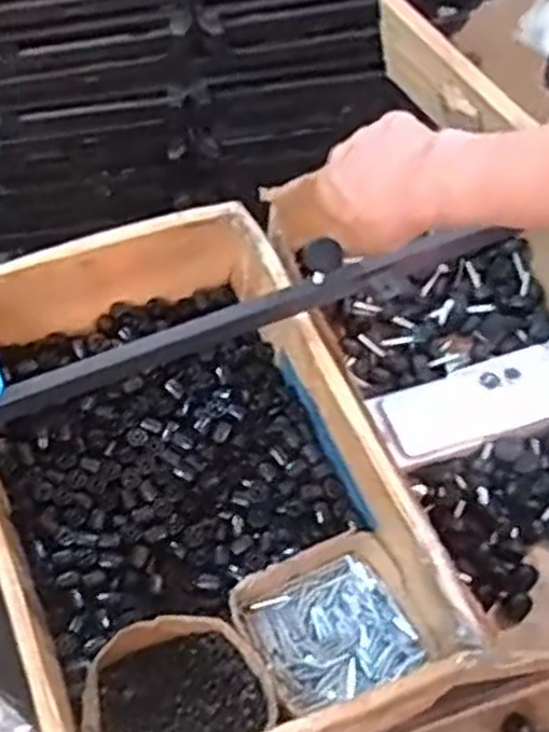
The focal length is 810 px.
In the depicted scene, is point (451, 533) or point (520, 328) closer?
point (451, 533)

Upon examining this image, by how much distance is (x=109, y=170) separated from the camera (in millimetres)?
1667

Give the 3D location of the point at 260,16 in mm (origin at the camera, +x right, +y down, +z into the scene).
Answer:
(-32, -595, 1487)

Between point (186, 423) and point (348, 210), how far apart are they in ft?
1.079

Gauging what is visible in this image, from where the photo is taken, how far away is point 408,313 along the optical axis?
3.262ft

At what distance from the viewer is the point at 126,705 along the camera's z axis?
70.4 centimetres

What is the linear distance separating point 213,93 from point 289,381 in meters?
0.861

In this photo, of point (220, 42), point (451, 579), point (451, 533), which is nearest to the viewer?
point (451, 579)

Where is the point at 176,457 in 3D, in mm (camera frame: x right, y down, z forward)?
(-105, 99, 848)

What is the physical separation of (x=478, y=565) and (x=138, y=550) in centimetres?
33.8

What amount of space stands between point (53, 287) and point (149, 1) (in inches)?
29.87

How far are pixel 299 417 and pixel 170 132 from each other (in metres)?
0.916

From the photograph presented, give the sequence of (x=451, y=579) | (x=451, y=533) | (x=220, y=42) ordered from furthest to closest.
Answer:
(x=220, y=42) > (x=451, y=533) > (x=451, y=579)

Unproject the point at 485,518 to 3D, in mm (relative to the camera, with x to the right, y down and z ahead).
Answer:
(211, 157, 837)

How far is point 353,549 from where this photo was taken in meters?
0.785

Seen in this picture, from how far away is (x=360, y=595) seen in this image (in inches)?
30.49

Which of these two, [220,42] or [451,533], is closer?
[451,533]

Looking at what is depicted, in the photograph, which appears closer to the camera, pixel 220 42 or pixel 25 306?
pixel 25 306

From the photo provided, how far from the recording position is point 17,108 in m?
1.503

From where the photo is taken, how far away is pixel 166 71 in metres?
1.496

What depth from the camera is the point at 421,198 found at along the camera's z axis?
0.576 m

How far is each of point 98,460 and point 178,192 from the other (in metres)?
0.968

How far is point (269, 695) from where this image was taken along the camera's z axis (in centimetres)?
68.5
